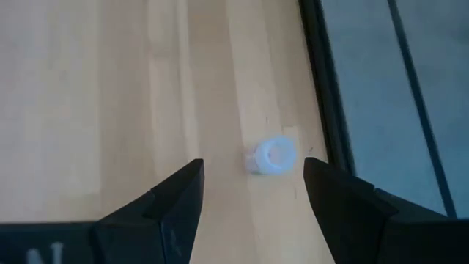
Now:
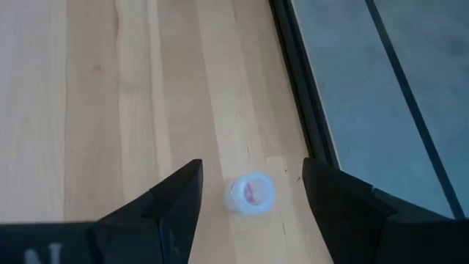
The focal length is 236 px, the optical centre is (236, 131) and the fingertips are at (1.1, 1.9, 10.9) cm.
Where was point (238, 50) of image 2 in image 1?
[262, 25]
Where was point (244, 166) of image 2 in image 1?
[263, 133]
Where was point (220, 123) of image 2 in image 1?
[242, 94]
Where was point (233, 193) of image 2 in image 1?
[252, 156]
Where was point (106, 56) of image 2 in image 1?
[136, 20]
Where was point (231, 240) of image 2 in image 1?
[247, 199]
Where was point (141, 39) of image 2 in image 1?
[169, 5]
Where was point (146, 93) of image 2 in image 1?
[173, 58]
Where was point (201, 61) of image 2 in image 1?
[226, 31]
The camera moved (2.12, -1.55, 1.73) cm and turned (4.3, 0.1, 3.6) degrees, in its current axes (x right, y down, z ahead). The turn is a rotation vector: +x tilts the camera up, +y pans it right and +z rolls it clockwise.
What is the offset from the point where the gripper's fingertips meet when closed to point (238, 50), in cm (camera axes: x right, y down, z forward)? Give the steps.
In image 1: (262, 25)
Lens distortion: small
Without the rotation = (262, 25) rotated by (-4.3, -0.1, -3.6) degrees = (255, 44)
Disparity in x = 255 - 238 = 17 px
Pixels from centre = 255 - 236 = 19 px
Depth = (focal length × move right - pixels from centre × move ahead) / disparity = (236 × 2.12 - 19 × 1.73) / 17 = (500.32 - 32.87) / 17 = 467.45 / 17 = 27.5 cm
Right of the camera = (x - centre x) × depth / focal length = (238 - 236) × 27.5 / 236 = 0.2 cm
Down from the camera = (y - centre y) × depth / focal length = (50 - 131) × 27.5 / 236 = -9.4 cm
Offset = (right, down, depth) - fingertips = (0.2, -9.4, 27.5) - (1.1, 1.9, 10.9) = (-0.9, -11.3, 16.6) cm
Is that point where the fingertips would close? no
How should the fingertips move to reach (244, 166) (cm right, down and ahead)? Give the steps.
In image 1: (263, 133)
Lens distortion: small
Without the rotation = (263, 133) rotated by (-4.3, -0.1, -3.6) degrees = (263, 149)
Disparity in x = 263 - 244 = 19 px
Pixels from centre = 263 - 236 = 27 px
Depth = (focal length × move right - pixels from centre × move ahead) / disparity = (236 × 2.12 - 27 × 1.73) / 19 = (500.32 - 46.71) / 19 = 453.61 / 19 = 23.9 cm
Right of the camera = (x - centre x) × depth / focal length = (244 - 236) × 23.9 / 236 = 0.8 cm
Down from the camera = (y - centre y) × depth / focal length = (166 - 131) × 23.9 / 236 = 3.5 cm
Offset = (right, down, depth) - fingertips = (0.8, 3.5, 23.9) - (1.1, 1.9, 10.9) = (-0.3, 1.6, 13.0) cm
Is that point where the fingertips would close? no
